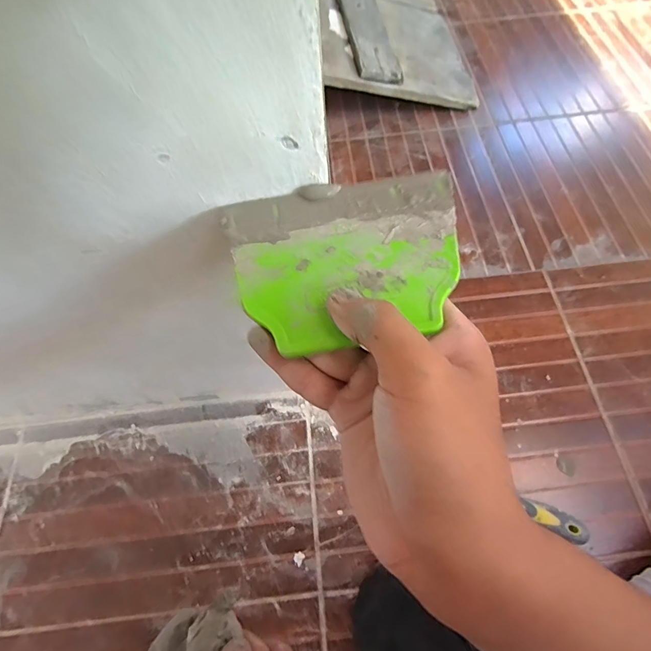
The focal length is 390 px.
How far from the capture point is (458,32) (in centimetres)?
95.7

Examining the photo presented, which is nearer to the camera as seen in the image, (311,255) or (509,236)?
(311,255)

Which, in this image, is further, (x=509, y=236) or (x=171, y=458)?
(x=509, y=236)

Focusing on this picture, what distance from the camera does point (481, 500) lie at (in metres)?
0.13

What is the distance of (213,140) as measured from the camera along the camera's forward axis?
0.19m

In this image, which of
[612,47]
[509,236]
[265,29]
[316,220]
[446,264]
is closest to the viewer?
[265,29]

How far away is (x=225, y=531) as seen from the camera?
494mm

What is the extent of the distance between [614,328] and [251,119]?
0.62m

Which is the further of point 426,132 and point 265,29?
point 426,132

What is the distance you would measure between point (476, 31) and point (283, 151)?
108.1 cm

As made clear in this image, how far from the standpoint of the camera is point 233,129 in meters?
0.19

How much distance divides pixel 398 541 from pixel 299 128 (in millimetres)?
185

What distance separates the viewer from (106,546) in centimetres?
49.2

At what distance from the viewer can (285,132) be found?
0.631 feet

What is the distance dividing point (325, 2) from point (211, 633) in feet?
3.63

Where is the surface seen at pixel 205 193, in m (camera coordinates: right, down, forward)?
(-0.067, -0.075, 0.223)

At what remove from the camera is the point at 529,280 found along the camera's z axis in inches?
24.38

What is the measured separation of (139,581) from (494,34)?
1296mm

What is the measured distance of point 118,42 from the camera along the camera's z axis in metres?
0.15

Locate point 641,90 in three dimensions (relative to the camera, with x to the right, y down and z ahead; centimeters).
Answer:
(70.5, -52.4, 83.3)

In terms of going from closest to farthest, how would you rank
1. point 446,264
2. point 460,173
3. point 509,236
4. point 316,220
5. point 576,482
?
1. point 446,264
2. point 316,220
3. point 576,482
4. point 509,236
5. point 460,173

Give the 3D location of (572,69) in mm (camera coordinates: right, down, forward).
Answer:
(585, -606, 891)

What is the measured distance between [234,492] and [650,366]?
60.2 centimetres
